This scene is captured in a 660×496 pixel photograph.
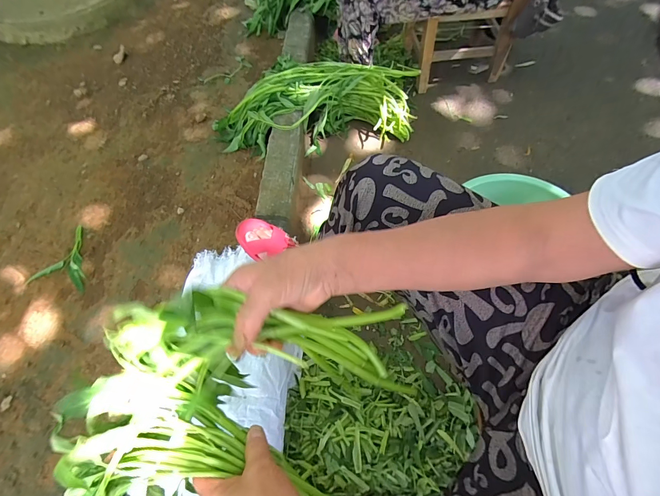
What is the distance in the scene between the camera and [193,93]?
4.348 ft

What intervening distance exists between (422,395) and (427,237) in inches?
20.19

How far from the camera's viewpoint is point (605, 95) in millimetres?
1152

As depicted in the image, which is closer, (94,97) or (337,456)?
(337,456)

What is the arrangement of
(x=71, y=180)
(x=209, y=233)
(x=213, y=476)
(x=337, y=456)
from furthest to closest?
(x=71, y=180)
(x=209, y=233)
(x=337, y=456)
(x=213, y=476)

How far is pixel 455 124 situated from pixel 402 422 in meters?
0.950

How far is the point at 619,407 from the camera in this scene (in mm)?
243

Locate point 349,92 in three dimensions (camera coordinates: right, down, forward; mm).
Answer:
(61, -494, 1052)

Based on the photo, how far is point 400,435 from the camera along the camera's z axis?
641 mm

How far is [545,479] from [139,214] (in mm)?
1100

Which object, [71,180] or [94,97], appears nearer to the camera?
[71,180]

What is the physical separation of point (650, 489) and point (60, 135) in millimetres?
1693

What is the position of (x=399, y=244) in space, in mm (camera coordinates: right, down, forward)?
(66, -4, 317)

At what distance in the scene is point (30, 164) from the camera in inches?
46.47

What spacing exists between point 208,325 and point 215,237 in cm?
69.5

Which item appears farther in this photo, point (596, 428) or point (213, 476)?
point (213, 476)

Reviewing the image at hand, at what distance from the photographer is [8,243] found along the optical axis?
99.6cm

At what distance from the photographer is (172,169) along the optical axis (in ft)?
3.589

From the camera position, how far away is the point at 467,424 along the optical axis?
2.192ft

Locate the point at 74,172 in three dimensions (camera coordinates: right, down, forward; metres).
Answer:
(-0.877, -0.258, 1.135)

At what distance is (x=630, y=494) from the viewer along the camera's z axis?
0.703ft

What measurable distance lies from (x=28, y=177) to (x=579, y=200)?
153.6 cm

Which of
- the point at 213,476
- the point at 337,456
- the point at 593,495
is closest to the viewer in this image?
the point at 593,495
